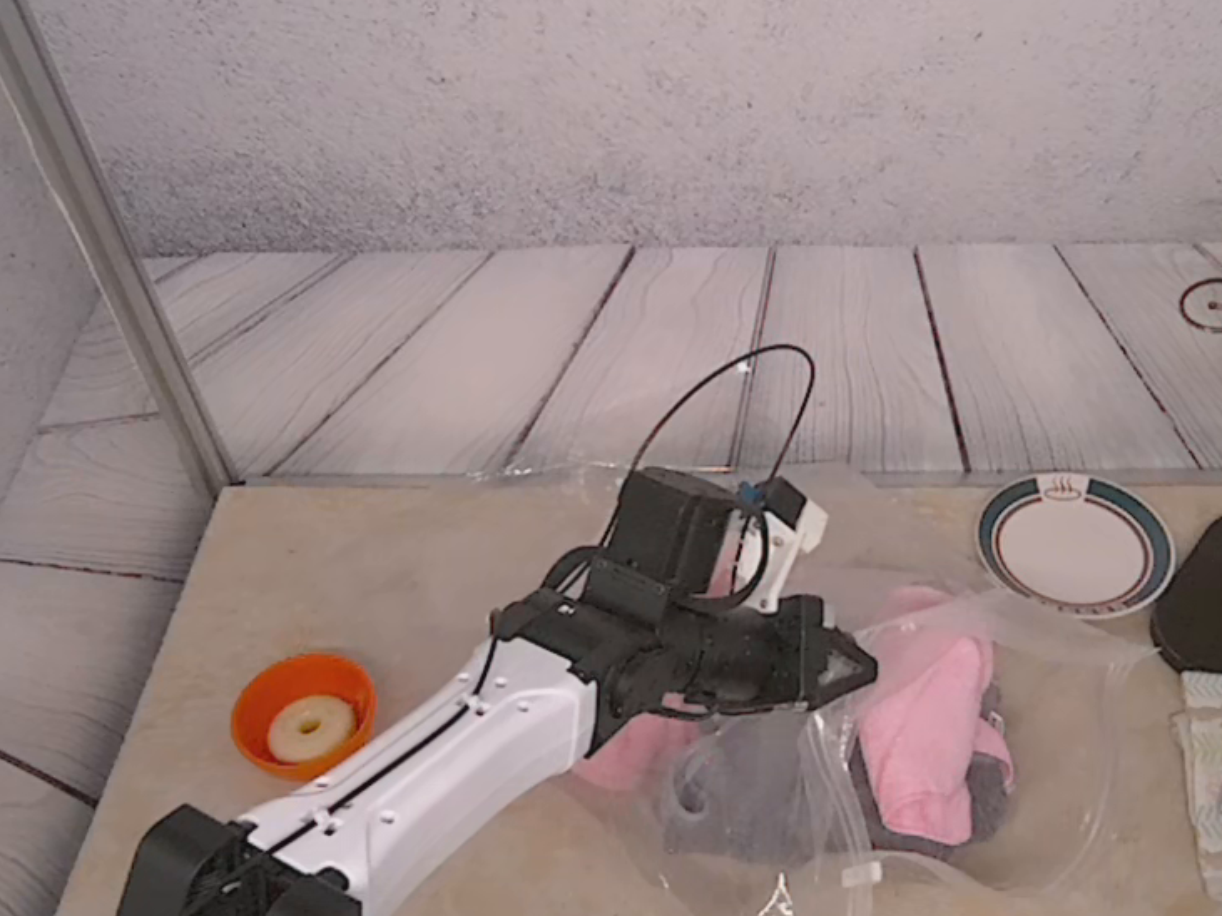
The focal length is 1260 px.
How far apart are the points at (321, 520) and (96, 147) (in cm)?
37.9
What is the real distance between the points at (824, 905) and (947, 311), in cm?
56.5
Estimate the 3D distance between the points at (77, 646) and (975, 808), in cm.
71.7
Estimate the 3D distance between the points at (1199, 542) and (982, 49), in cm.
48.5
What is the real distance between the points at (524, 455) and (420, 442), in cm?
10.3
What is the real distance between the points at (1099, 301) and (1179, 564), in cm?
24.8
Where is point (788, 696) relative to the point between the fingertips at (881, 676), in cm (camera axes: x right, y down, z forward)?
-6.4, 0.5, -8.6
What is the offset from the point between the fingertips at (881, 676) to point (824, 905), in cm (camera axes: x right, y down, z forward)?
-3.8, 14.7, -1.4
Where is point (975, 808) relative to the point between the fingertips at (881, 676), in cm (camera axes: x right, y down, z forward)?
8.1, 10.7, 10.8
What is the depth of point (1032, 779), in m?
1.00
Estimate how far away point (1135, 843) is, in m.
0.98
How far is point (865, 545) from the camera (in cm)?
117.3
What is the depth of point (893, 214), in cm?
105.7
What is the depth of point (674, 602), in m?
0.69
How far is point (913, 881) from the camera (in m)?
0.86
